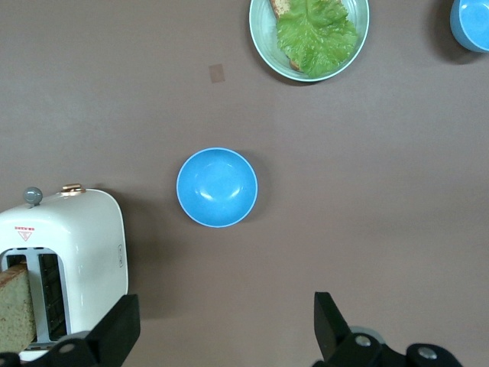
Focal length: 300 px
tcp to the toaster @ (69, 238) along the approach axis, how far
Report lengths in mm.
225 mm
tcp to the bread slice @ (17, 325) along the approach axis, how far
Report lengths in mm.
204 mm
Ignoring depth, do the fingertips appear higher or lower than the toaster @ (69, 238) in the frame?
lower
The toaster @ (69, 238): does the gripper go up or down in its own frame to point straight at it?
down
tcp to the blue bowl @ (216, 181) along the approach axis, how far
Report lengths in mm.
374 mm
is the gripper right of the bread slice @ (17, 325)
yes
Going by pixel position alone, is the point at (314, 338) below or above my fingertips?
below
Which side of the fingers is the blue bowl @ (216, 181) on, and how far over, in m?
0.045 m left
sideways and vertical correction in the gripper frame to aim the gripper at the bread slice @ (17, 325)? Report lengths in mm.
285 mm left, 135 mm down
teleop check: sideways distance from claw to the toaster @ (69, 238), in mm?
227 mm left
